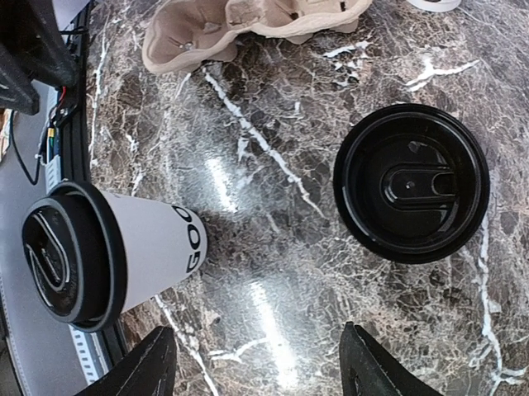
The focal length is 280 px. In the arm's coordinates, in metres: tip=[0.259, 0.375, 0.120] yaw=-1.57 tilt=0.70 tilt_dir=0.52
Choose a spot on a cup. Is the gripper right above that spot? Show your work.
Cup: pixel (103, 251)
Where the gripper would land: (315, 291)
Gap right in the picture ≈ -0.082 m
Gap up in the picture ≈ 0.030 m
Picture right, in the arm's axes = (cos(yaw), sin(yaw)) = (cos(-1.57), sin(-1.57)) = (0.001, -1.000)
Picture up, in the arm's axes = (-sin(yaw), cos(yaw)) = (1.000, 0.001)
Move = gap right * picture right + gap up * picture up = -0.082 * (0.001, -1.000) + 0.030 * (1.000, 0.001) = (0.030, 0.082) m
New position = tip + move = (0.259, 0.375) + (0.030, 0.082) = (0.289, 0.457) m
Distance to move = sqrt(0.030^2 + 0.082^2) = 0.087 m
Lined up (within 0.02 m)? 0.087 >= 0.02, so no
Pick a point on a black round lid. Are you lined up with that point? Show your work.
Black round lid: pixel (412, 187)
Where the gripper would land: (315, 291)
Gap right in the picture ≈ 0.066 m
Gap up in the picture ≈ 0.065 m
Picture right, in the arm's axes = (cos(yaw), sin(yaw)) = (cos(-1.57), sin(-1.57)) = (0.001, -1.000)
Picture up, in the arm's axes = (-sin(yaw), cos(yaw)) = (1.000, 0.001)
Move = gap right * picture right + gap up * picture up = 0.066 * (0.001, -1.000) + 0.065 * (1.000, 0.001) = (0.065, -0.066) m
New position = tip + move = (0.259, 0.375) + (0.065, -0.066) = (0.324, 0.309) m
Distance to move = sqrt(0.065^2 + (-0.066)^2) = 0.093 m
Lined up (within 0.02 m)? 0.093 >= 0.02, so no
